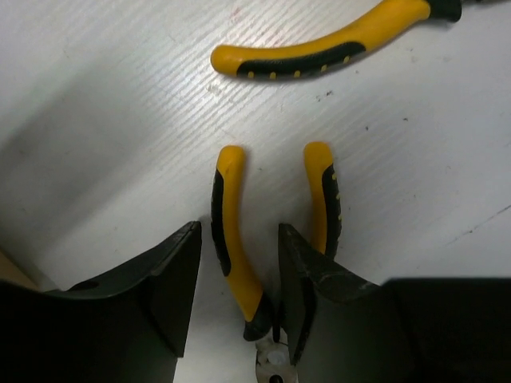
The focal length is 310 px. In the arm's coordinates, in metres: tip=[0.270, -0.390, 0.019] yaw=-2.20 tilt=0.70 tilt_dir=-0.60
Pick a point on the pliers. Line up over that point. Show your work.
Pliers: at (274, 369)
Where the gripper would land: (238, 229)
Offset right in the picture: about 0.017 m
Offset up in the picture: about -0.073 m
Picture right, in the arm's axes = (cos(yaw), sin(yaw)) = (cos(-2.20), sin(-2.20)) = (-0.589, -0.808)
Picture up, in the arm's axes = (-sin(yaw), cos(yaw)) = (0.808, -0.589)
Move = offset right * picture right + offset up * picture up = 0.017 * (-0.589, -0.808) + (-0.073) * (0.808, -0.589) = (-0.069, 0.029) m
New position = tip + move = (0.270, -0.390) + (-0.069, 0.029) = (0.201, -0.361) m
Distance to move = sqrt((-0.069)^2 + 0.029^2) = 0.075 m
Lined up before the move (within 0.02 m)? 0.075 >= 0.02, so no
